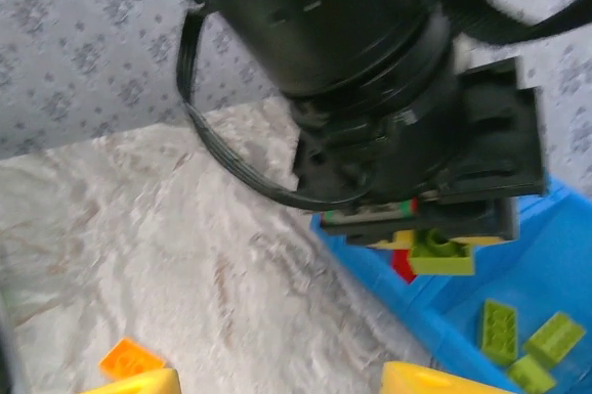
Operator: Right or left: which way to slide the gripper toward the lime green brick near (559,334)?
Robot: Right, I think.
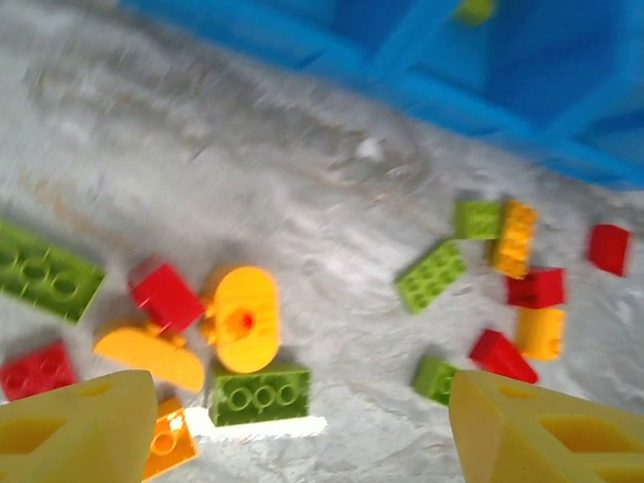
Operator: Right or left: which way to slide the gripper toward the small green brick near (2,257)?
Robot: Left, I think.
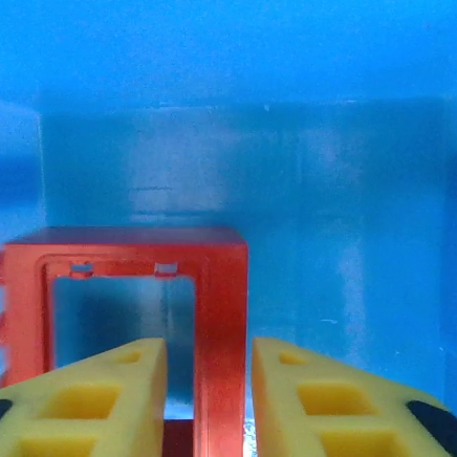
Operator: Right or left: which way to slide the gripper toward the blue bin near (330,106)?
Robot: Right, I think.
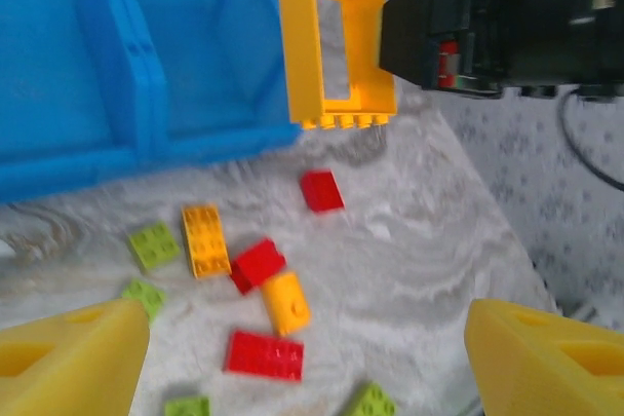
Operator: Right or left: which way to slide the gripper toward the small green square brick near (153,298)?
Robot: Left, I think.
